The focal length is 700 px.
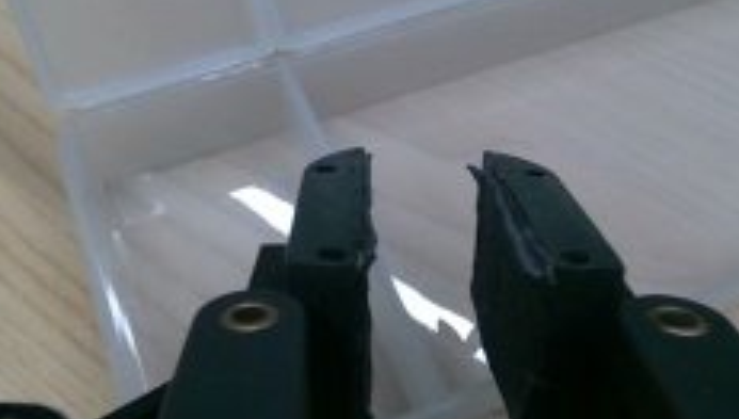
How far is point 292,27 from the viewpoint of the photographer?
0.15 m

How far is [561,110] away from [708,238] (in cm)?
4.0

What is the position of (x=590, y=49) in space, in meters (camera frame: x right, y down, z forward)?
(0.051, -0.037, 0.160)

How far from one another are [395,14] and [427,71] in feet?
0.05

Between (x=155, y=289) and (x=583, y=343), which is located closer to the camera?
(x=583, y=343)

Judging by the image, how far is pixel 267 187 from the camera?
13.8cm

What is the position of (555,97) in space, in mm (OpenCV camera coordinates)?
(41, -25, 153)

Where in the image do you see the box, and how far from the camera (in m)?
[647,107], 0.152 m

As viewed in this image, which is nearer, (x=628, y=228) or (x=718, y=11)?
(x=628, y=228)

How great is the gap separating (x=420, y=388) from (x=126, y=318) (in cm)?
5.5

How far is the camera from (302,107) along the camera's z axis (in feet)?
0.46

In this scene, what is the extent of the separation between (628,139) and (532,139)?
21mm

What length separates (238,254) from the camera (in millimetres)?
130

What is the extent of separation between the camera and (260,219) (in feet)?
0.44

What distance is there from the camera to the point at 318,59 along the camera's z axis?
0.473ft

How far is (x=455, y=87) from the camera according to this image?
0.505 feet

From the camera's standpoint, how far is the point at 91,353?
0.396ft

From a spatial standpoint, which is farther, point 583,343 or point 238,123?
point 238,123
